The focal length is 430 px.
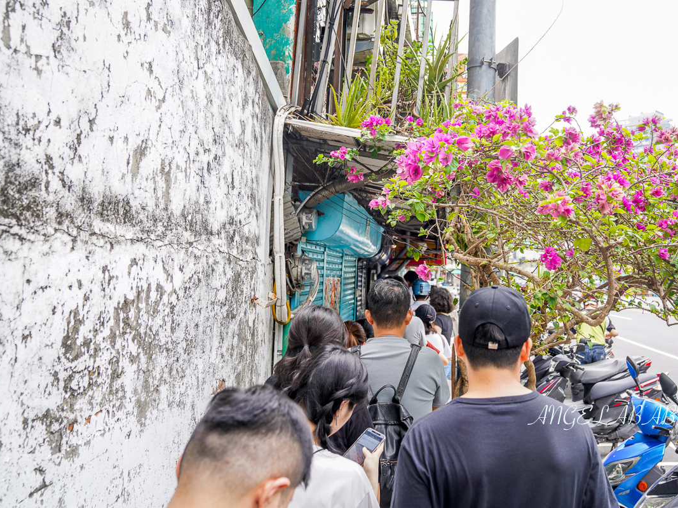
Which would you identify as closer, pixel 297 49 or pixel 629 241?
pixel 629 241

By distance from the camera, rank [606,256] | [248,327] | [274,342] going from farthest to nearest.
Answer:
1. [274,342]
2. [248,327]
3. [606,256]

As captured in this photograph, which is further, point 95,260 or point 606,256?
point 606,256

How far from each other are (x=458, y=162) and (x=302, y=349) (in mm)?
1364

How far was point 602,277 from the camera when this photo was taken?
3.20 metres

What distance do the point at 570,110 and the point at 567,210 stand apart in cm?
118

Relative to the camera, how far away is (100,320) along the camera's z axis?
52.5 inches

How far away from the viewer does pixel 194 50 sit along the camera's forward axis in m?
2.06

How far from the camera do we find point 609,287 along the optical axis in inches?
93.6

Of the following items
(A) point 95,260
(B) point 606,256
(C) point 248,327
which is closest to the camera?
(A) point 95,260

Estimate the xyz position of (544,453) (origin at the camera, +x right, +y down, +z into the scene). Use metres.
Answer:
(0.62, 0.60, 1.30)

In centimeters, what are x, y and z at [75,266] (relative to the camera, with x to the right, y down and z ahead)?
(-74, 4, 123)

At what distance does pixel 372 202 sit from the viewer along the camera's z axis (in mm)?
3203

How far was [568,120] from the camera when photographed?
2.72m

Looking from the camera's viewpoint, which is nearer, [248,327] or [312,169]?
[248,327]

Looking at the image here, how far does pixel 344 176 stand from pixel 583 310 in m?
2.56

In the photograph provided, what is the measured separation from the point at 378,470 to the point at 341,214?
3703 millimetres

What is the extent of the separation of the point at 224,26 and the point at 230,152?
0.71 meters

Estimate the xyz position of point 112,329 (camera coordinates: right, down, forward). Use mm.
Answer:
(-735, 247, 1407)

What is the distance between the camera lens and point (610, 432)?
463 cm

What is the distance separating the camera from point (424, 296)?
319 inches

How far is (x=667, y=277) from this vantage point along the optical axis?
2.57 m

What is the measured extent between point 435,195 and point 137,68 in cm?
196
